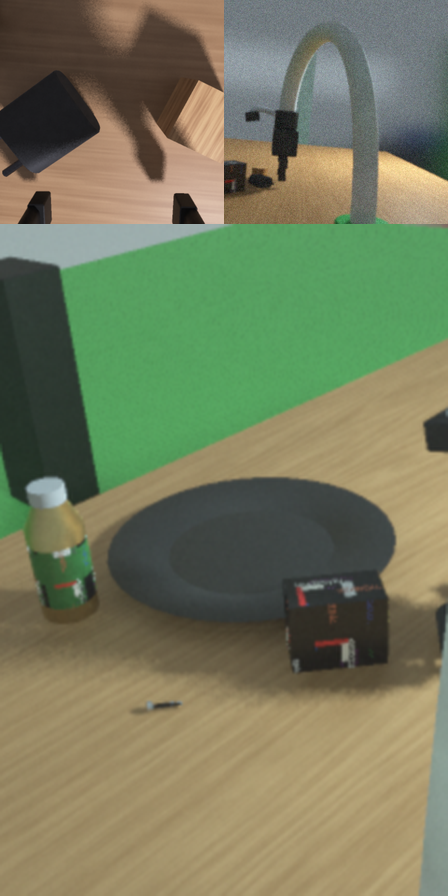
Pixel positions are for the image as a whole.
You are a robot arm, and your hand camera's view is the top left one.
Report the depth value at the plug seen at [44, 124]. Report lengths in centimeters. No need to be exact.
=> approximately 12 centimeters
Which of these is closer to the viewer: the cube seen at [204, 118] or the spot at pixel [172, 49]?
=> the cube seen at [204, 118]
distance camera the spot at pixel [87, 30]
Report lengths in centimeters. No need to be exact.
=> approximately 14 centimeters
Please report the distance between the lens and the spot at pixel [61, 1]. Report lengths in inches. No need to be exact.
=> approximately 5 inches
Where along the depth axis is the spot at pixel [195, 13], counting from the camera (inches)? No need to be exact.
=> approximately 5 inches
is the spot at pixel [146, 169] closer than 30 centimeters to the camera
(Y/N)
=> Y
